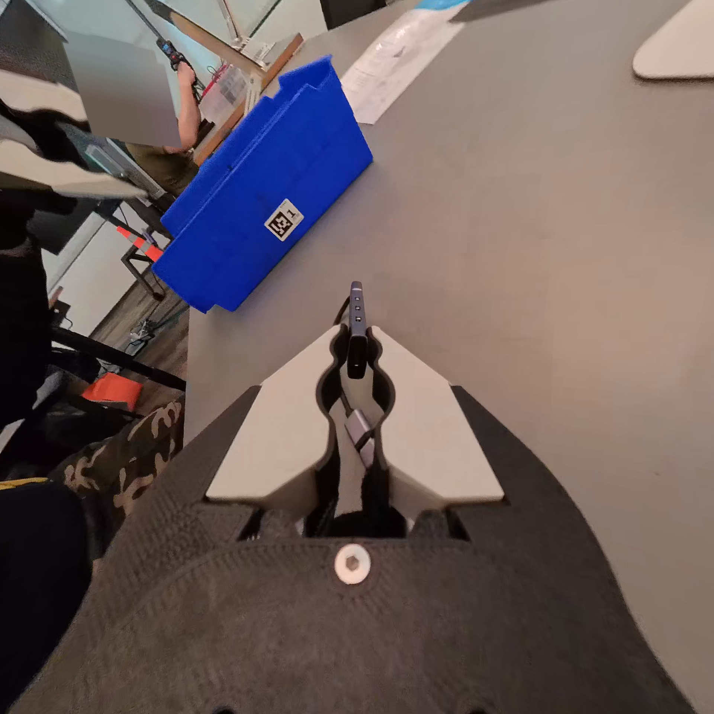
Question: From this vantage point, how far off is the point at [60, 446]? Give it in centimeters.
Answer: 58.3

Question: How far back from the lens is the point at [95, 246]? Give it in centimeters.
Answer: 396.5

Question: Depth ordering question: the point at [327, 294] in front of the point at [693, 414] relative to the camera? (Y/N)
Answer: N

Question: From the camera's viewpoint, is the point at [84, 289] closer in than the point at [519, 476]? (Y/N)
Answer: N

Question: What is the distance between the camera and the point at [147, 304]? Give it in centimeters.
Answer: 384.7

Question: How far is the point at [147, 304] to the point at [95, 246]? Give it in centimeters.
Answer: 110.6

